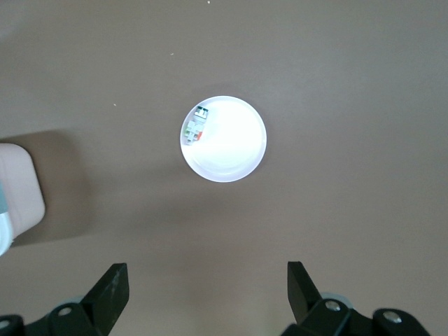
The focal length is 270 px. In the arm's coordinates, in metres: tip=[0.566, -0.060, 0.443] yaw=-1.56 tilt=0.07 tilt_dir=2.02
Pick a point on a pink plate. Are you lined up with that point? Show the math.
Pink plate: pixel (231, 150)
Going straight down, the gripper lands at: (231, 167)
Offset right in the picture ≈ 0.000 m
Offset up in the picture ≈ 0.035 m
Picture right, in the arm's axes = (cos(yaw), sin(yaw)) = (cos(-1.56), sin(-1.56)) = (0.011, -1.000)
Picture up, in the arm's axes = (-sin(yaw), cos(yaw)) = (1.000, 0.011)
Move = offset right · picture right + offset up · picture up = 0.000 · (0.011, -1.000) + 0.035 · (1.000, 0.011) = (0.035, 0.000) m
Target = tip + move = (0.566, -0.060) + (0.035, 0.000) = (0.601, -0.060) m
Distance to move = √(0.035² + 0.000²) = 0.035 m
Lined up (within 0.02 m)? 0.035 ≥ 0.02, so no
